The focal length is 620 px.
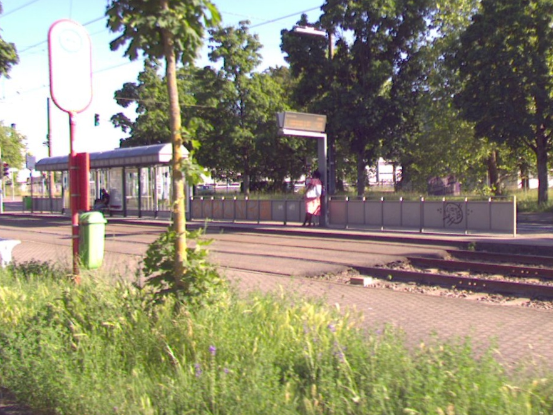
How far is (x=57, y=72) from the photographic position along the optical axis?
27.9 ft

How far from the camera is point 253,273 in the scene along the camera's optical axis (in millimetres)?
10920

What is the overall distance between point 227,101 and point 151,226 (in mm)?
23822

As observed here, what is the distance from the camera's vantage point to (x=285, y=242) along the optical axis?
643 inches

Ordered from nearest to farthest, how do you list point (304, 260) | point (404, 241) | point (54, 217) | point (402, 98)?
point (304, 260) < point (404, 241) < point (54, 217) < point (402, 98)

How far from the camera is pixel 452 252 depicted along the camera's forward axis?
12.9 meters

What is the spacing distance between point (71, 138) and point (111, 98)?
48977mm

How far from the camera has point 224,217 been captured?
23605 millimetres

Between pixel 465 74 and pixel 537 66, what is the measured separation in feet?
12.1

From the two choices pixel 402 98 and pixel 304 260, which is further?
pixel 402 98

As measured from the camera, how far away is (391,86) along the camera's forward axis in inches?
1535

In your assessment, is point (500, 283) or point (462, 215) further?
point (462, 215)

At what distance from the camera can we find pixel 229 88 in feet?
145

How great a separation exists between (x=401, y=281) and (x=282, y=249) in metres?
4.77

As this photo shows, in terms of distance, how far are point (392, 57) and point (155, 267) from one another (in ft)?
92.8

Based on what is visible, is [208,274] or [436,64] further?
[436,64]

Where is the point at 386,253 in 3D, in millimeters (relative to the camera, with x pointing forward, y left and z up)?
(12835, -2299, -940)

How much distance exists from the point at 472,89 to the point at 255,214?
12.1 meters

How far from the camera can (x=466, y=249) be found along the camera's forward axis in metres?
13.2

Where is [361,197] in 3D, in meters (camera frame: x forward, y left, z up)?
(18.18, -2.51, 0.27)

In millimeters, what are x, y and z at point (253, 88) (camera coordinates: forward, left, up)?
(44491, 1540, 8152)

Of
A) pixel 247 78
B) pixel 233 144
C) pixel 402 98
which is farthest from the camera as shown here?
pixel 247 78

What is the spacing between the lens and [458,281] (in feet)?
30.5
